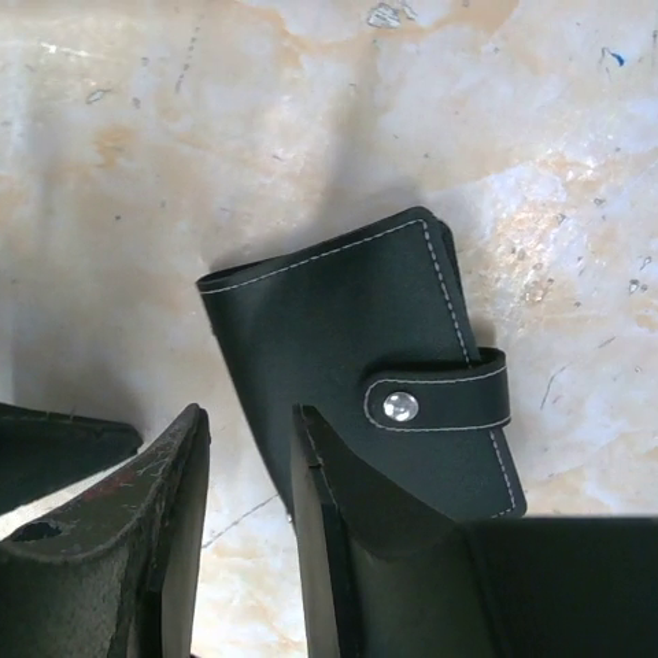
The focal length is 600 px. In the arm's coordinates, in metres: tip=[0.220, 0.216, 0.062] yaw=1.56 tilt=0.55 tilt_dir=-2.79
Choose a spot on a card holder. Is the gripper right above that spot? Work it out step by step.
Card holder: pixel (346, 344)
Where the gripper would land: (277, 362)
Offset right in the image ≈ 0.020 m
Offset up in the image ≈ 0.008 m
Image right, in the arm's axes = (cos(yaw), sin(yaw)) = (cos(1.56), sin(1.56)) = (0.011, 1.000)
Image up, in the arm's axes = (-sin(yaw), cos(yaw)) = (-1.000, 0.011)
Move = offset right · image right + offset up · image up = 0.020 · (0.011, 1.000) + 0.008 · (-1.000, 0.011) = (-0.008, 0.020) m
New position = tip + move = (0.220, 0.216) + (-0.008, 0.020) = (0.212, 0.236) m
Distance to move = √((-0.008)² + 0.020²) = 0.022 m
Lined up (within 0.02 m)? 0.022 ≥ 0.02, so no
